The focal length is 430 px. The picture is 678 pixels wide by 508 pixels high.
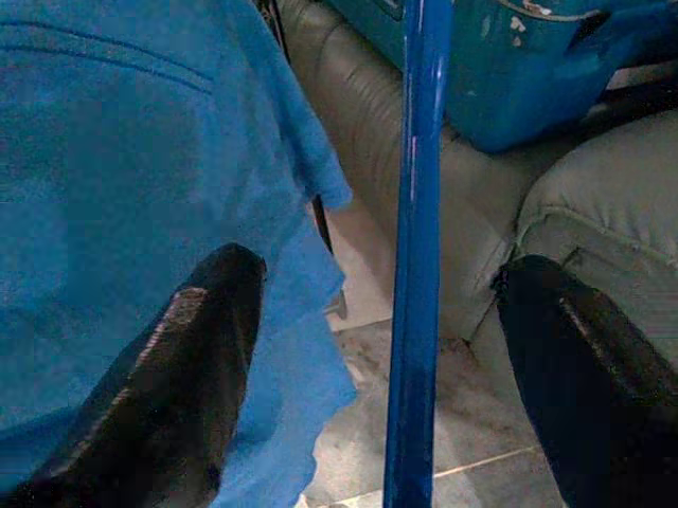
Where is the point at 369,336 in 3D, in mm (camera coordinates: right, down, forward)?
(61, 181, 878)

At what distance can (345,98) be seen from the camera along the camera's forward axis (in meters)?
0.770

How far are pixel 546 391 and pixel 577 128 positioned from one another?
0.560 m

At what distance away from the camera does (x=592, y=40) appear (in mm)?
427

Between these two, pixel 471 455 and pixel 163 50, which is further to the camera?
pixel 471 455

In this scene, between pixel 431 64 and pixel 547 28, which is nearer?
pixel 431 64

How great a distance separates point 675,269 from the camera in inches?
13.62

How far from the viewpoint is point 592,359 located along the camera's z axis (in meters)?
0.066

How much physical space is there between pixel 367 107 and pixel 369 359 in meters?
0.476

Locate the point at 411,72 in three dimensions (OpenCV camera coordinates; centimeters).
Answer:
(1.9, -4.6, 11.2)

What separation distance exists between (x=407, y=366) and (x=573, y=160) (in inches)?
16.75

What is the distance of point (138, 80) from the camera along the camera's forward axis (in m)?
0.135

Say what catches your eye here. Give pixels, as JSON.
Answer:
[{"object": "blue hanger", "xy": [417, 242]}]

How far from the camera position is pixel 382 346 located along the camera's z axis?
0.865m

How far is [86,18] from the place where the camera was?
11.9 cm

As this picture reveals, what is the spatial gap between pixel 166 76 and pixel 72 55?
31 mm

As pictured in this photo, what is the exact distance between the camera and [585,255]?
0.435 m

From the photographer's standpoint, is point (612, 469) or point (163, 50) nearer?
point (612, 469)
